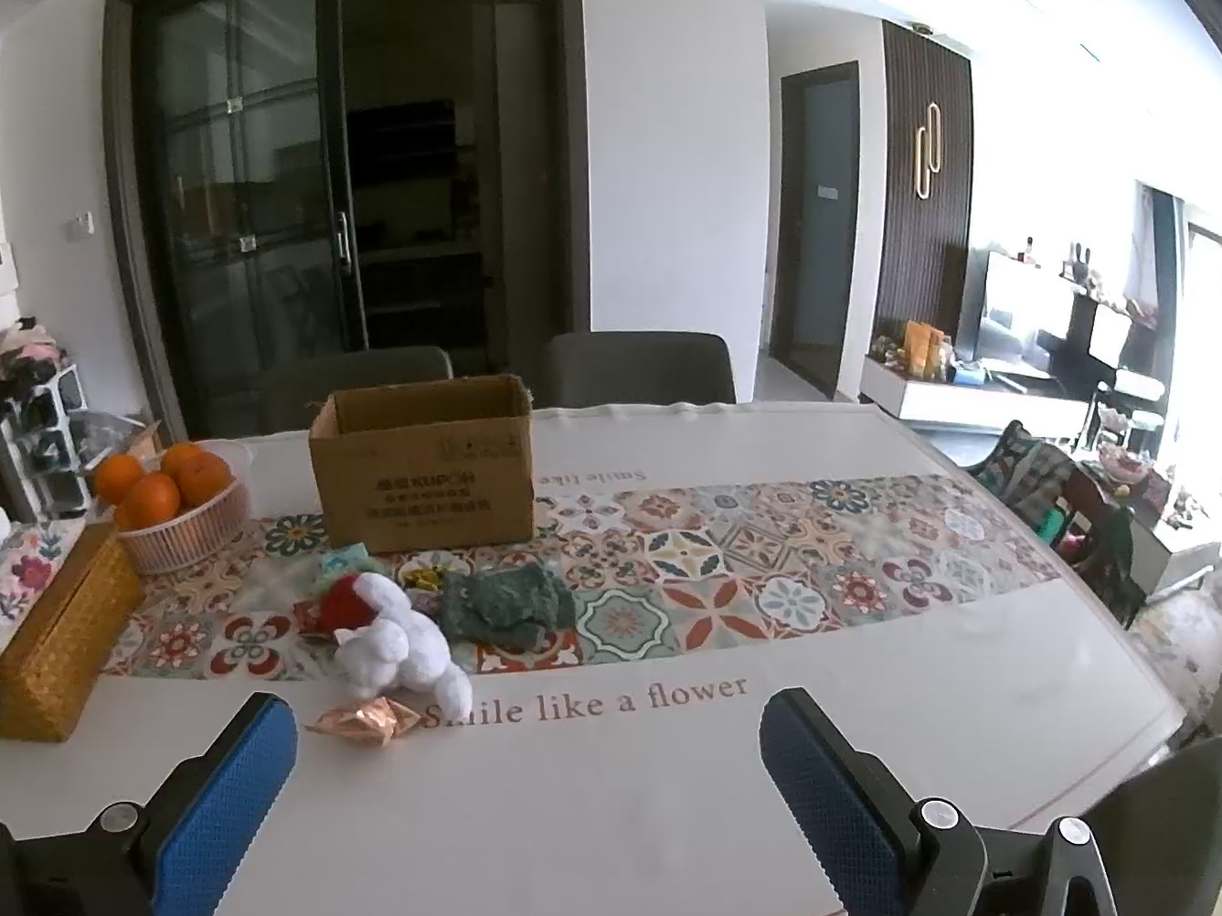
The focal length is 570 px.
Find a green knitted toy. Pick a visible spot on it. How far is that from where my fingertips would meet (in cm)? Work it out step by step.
Where the fingertips would meet: pixel (531, 688), depth ≈ 12.9 cm
Green knitted toy: pixel (510, 608), depth ≈ 50.5 cm
Ahead = object depth - fingertip depth = 50.5 - 12.9 = 37.6 cm
Right of the fingertips ≈ -1.6 cm
Down from the fingertips ≈ 3.1 cm
Total distance = √(ahead² + right² + down²) = √(37.6² + (-1.6)² + 3.1²) = 37.8 cm
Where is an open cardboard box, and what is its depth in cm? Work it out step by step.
Location: (428, 471)
Edge pixels: (314, 477), (532, 456)
Size in the image = √((532 - 314)² + (477 - 456)²) = 219 px
Real size ≈ 23.0 cm
Distance = focal length × real size / size in the image = 570 × 23.0 / 219 = 59.9 cm
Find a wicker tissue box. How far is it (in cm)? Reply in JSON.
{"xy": [62, 635], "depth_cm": 41.1}
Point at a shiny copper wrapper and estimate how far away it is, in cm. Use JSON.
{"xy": [364, 718], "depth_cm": 38.7}
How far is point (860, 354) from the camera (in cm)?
262.3
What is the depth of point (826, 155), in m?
2.54
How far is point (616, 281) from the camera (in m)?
1.62
